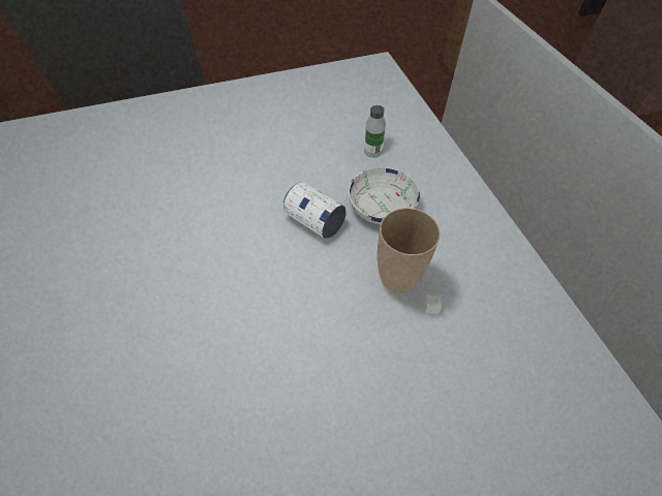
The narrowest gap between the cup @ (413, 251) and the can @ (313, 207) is 11.1 cm.
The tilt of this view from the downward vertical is 35 degrees.
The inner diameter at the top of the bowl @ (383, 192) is 14.0 cm.
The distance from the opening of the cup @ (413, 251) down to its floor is 14.0 cm.
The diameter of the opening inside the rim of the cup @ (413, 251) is 9.0 cm.
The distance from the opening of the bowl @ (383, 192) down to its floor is 3.8 cm.
